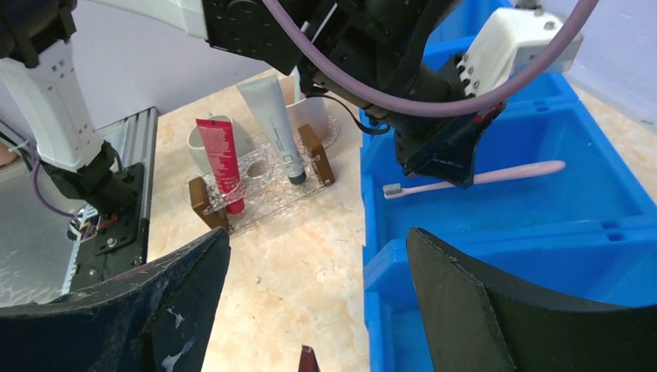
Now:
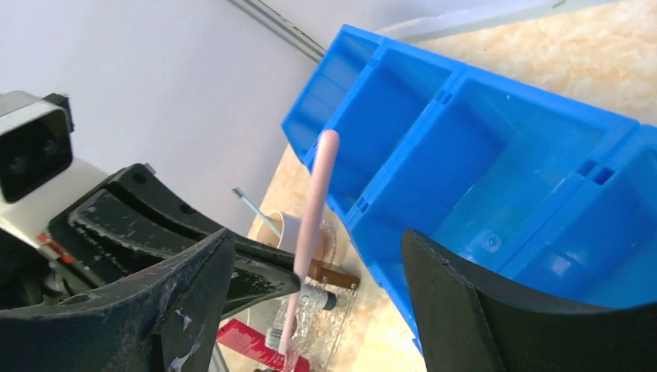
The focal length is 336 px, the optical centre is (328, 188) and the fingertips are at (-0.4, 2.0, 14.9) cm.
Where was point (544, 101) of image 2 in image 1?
[616, 166]
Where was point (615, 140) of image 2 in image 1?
[647, 223]
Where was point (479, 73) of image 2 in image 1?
[582, 111]
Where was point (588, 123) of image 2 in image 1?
[634, 201]
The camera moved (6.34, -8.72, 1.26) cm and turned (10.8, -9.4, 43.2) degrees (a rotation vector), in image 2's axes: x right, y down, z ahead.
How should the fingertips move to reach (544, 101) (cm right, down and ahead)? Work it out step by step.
In image 1: (616, 166)
Lens distortion: small
With the camera's turn undone = (616, 166) rotated by (-10.8, 9.4, -43.2) degrees = (616, -6)
Shift in y = -6 - 101 = -107 px
Pixels from centre = -6 - 188 = -194 px
Depth = (focal length * move down - pixels from centre * move ahead) / shift = (336 * (-8.72) - (-194) * 1.26) / (-107) = (-2929.92 - (-244.44)) / (-107) = -2685.48 / (-107) = 25.1 cm
Right of the camera: about 16.3 cm
Down from the camera: about -6.5 cm
From the fingertips = (right, down, depth) - fingertips = (16.3, -6.5, 25.1) - (-0.4, 2.0, 14.9) = (16.7, -8.5, 10.2) cm
Between the fingers? no
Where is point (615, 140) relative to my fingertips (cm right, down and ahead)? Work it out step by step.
In image 1: (647, 223)
Lens distortion: small
With the camera's turn undone = (647, 223) rotated by (-10.8, 9.4, -43.2) degrees = (700, 6)
Shift in y = 6 - 140 = -134 px
Pixels from centre = 6 - 188 = -182 px
Depth = (focal length * move down - pixels from centre * move ahead) / shift = (336 * (-8.72) - (-182) * 1.26) / (-134) = (-2929.92 - (-229.32)) / (-134) = -2700.6 / (-134) = 20.2 cm
Right of the camera: about 17.5 cm
Down from the camera: about -2.9 cm
From the fingertips = (right, down, depth) - fingertips = (17.5, -2.9, 20.2) - (-0.4, 2.0, 14.9) = (17.9, -4.9, 5.3) cm
Between the fingers? no
